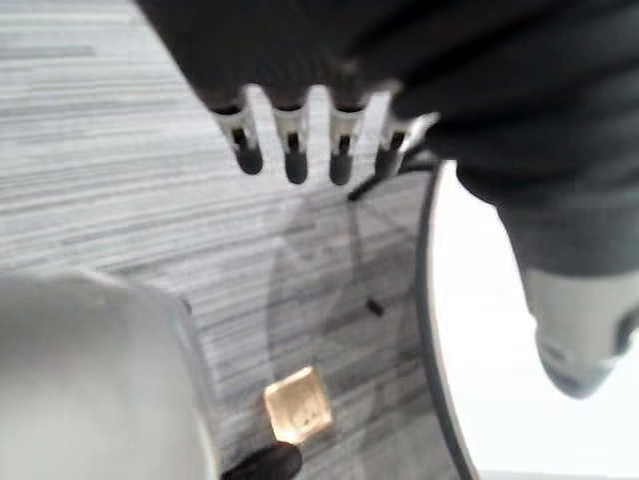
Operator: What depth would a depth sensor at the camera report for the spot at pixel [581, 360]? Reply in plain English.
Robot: It's roughly 16.5cm from the lens.
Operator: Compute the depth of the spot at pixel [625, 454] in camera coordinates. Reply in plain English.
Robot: Maybe 23.6cm.
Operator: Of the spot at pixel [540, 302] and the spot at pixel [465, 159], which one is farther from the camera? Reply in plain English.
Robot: The spot at pixel [540, 302], I'd say.
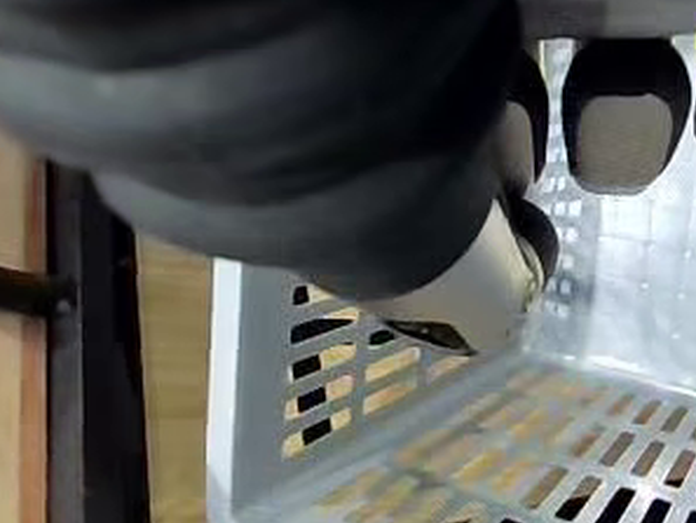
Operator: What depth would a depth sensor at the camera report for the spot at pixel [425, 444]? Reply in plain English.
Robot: It's roughly 31.2cm from the lens.
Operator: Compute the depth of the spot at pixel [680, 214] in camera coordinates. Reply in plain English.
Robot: Maybe 33.5cm.
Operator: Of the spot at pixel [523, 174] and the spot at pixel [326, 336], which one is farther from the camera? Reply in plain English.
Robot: The spot at pixel [326, 336], I'd say.
